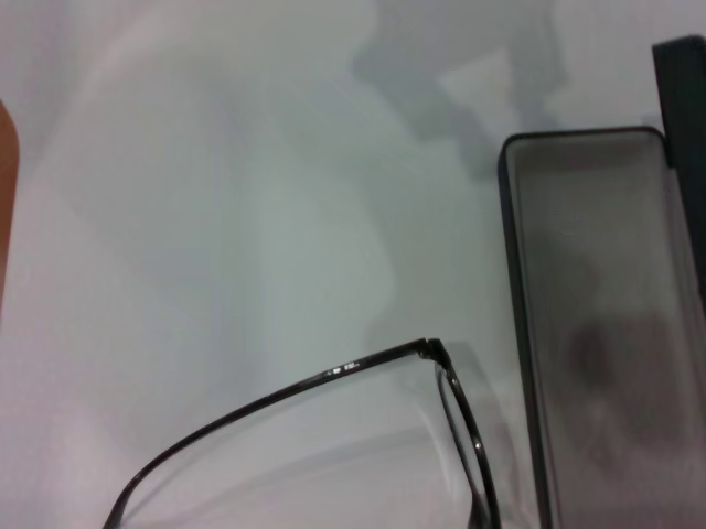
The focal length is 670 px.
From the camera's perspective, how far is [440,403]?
0.840ft

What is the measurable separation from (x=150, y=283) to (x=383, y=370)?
0.100 m

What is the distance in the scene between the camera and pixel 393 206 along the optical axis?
0.281 metres

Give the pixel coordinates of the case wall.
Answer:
[520, 330]

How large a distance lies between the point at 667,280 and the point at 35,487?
24.7 cm

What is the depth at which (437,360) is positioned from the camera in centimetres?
26.0

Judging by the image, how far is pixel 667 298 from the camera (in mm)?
251

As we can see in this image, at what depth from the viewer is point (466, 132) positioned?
0.287 metres

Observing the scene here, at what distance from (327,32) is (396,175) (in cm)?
7.8

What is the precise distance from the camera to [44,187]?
0.932 ft

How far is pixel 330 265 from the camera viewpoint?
10.72 inches

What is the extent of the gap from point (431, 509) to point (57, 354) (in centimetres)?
15.5

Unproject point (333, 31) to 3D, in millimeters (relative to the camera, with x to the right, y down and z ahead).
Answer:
(-12, -108, 307)

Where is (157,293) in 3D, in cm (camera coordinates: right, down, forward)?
(-8.2, 1.1, 27.0)

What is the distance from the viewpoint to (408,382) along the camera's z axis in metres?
0.258
